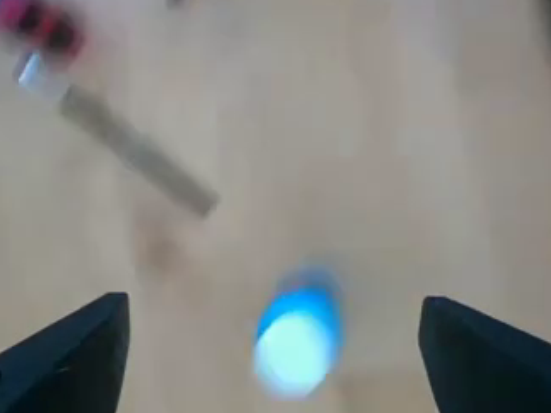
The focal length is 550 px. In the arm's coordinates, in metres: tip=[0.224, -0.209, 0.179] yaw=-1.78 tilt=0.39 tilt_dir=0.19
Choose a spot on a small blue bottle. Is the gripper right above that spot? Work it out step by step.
Small blue bottle: at (294, 333)
Where the gripper would land: (298, 260)
Offset right in the image: about 0.000 m
Offset up in the image: about -0.021 m
Image right, in the arm's axes = (cos(yaw), sin(yaw)) = (cos(-1.78), sin(-1.78)) = (-0.208, -0.978)
Image up, in the arm's axes = (-sin(yaw), cos(yaw)) = (0.978, -0.208)
Move = offset right * image right + offset up * image up = 0.000 * (-0.208, -0.978) + (-0.021) * (0.978, -0.208) = (-0.021, 0.004) m
New position = tip + move = (0.224, -0.209) + (-0.021, 0.004) = (0.203, -0.205) m
Distance to move = sqrt((-0.021)^2 + 0.004^2) = 0.021 m
Lined up (within 0.02 m)? 0.021 >= 0.02, so no
